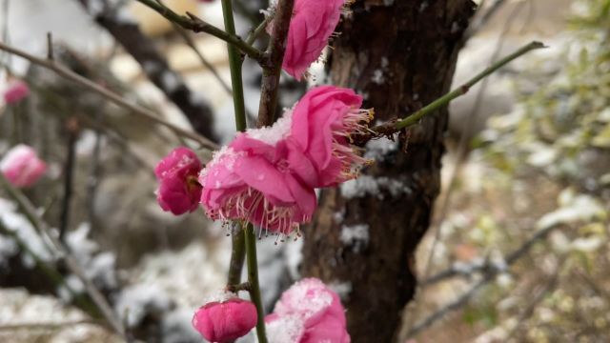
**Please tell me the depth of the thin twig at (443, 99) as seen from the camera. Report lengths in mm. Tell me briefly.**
Close to 183 mm.

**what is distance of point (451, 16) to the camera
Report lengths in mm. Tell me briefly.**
Its depth is about 231 mm.

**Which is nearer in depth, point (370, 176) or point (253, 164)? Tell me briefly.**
The closer one is point (253, 164).

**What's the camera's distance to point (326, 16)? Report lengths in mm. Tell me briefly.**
Close to 175 mm.

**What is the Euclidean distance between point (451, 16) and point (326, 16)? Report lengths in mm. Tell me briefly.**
I get 68 mm.

